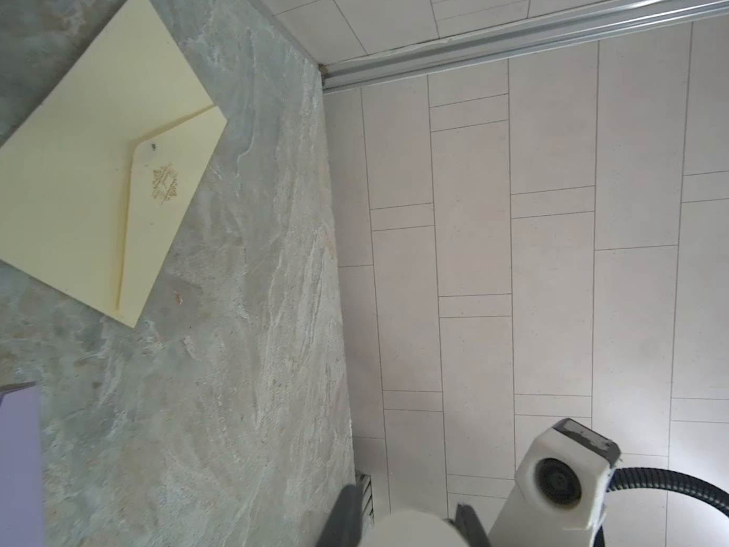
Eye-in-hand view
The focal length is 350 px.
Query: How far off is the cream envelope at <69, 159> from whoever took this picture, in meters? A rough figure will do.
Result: 0.25
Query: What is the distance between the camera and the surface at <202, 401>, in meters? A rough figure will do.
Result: 0.34
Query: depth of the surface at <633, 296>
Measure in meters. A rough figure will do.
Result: 0.54
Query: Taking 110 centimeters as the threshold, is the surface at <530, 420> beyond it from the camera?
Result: no
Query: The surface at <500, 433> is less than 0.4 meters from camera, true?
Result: no
